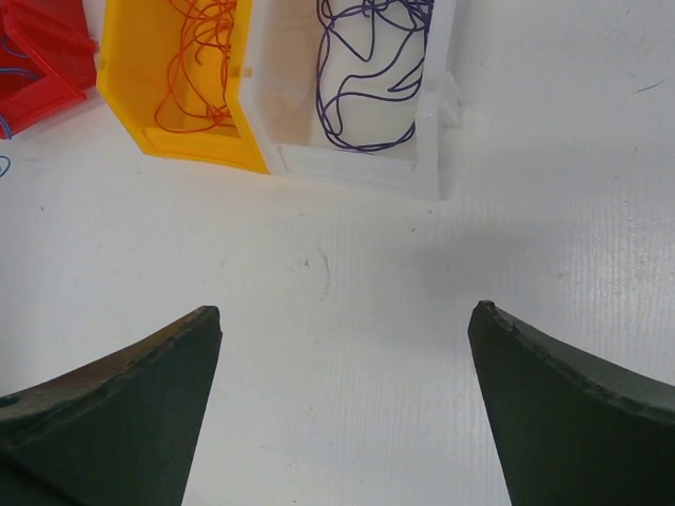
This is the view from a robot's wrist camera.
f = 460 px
Please compare the spot at pixel x=119, y=342 and the spot at pixel x=492, y=40 and say which is nearer to the camera. -> The spot at pixel x=492, y=40.
Along the viewing direction, how far away is the spot at pixel x=480, y=127? (Unit: cm) -> 30 cm.
Distance from camera to the spot at pixel x=258, y=80: does it exceed 10 cm? -> Yes.
